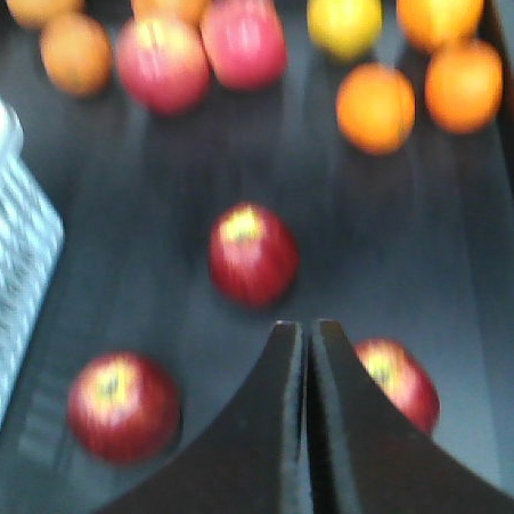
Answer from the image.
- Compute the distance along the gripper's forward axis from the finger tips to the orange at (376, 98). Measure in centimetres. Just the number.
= 42.4
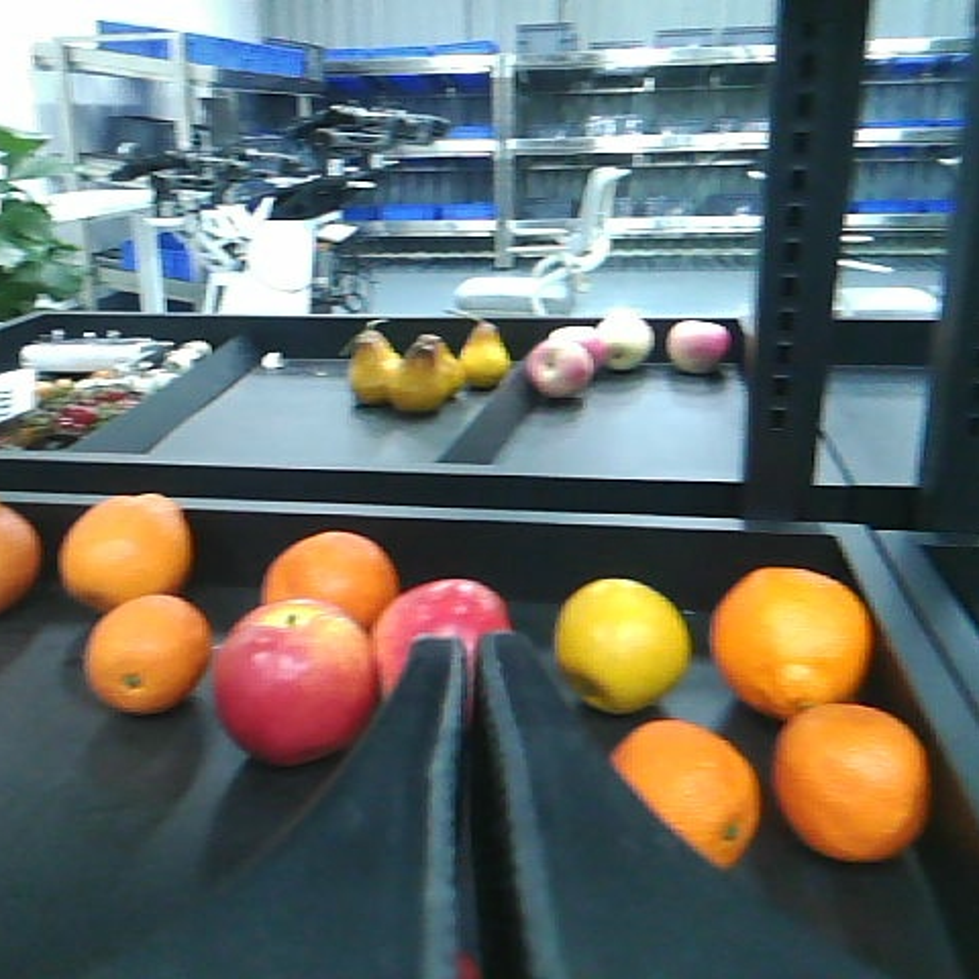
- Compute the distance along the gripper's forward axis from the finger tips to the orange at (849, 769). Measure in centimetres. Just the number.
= 30.0
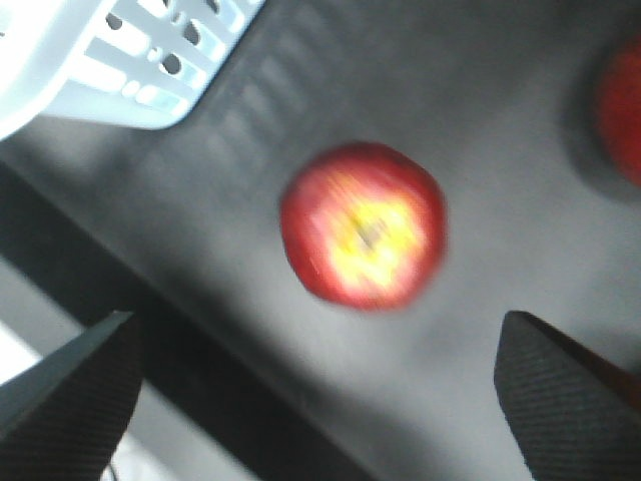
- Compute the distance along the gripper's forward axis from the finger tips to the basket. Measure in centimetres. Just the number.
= 9.3
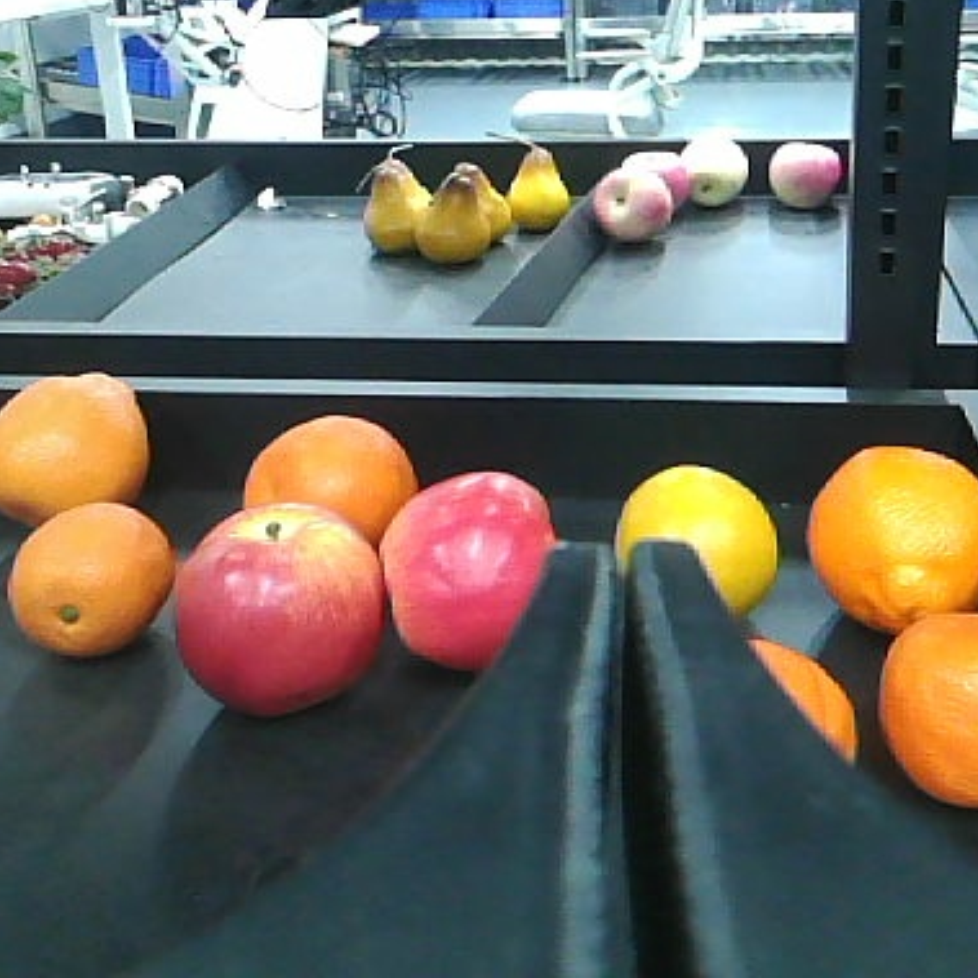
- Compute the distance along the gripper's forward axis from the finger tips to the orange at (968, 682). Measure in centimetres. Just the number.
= 31.6
